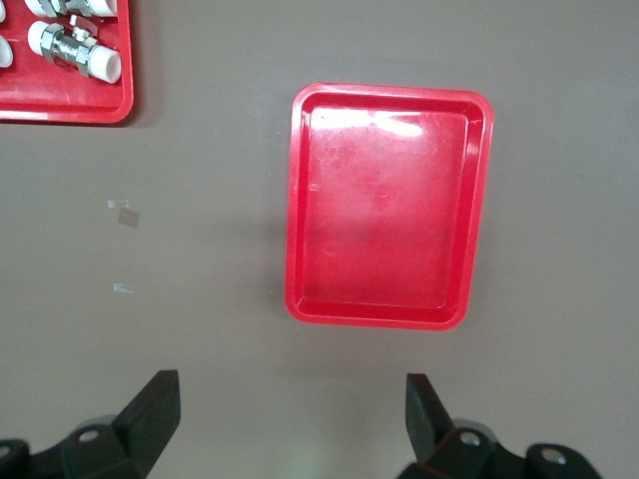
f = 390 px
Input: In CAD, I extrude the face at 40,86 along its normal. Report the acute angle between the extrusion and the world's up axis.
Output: 0°
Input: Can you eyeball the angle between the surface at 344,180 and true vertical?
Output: 90°
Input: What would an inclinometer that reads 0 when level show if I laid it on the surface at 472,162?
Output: 65°
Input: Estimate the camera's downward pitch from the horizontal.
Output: 78°
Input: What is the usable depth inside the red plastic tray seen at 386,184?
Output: 2.9 cm
